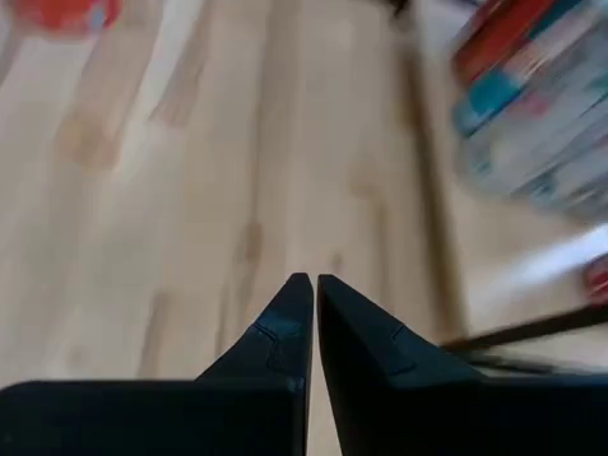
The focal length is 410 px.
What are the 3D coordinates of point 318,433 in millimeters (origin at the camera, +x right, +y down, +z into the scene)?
(8, 128, 259)

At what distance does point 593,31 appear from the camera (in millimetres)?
273

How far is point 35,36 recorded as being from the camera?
0.299 metres

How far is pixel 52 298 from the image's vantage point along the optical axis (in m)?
0.230

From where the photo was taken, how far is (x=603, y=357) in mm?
324

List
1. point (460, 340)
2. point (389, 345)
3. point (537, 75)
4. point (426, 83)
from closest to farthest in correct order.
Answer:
1. point (389, 345)
2. point (460, 340)
3. point (537, 75)
4. point (426, 83)

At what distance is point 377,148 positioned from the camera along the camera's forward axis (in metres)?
0.393

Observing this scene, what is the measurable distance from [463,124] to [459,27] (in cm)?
16.4

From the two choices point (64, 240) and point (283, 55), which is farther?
point (283, 55)

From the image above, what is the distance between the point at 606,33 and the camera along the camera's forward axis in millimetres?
261

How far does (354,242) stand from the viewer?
33.5 centimetres

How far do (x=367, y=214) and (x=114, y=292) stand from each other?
20.6 centimetres

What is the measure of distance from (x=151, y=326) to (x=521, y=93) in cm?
30.5

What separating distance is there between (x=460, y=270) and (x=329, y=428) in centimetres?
14.3

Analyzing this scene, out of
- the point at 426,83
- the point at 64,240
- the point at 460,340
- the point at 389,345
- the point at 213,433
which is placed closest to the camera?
the point at 213,433

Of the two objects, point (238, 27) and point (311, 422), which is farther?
point (238, 27)

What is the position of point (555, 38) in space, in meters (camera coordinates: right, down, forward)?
(0.176, -0.133, 0.295)

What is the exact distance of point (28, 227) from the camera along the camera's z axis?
240 mm

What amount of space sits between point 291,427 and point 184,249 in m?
0.252

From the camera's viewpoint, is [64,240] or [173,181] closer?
[64,240]

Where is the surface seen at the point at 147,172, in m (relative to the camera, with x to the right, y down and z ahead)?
(-0.111, -0.039, 0.288)

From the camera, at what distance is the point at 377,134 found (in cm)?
40.2

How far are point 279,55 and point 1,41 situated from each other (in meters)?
0.227
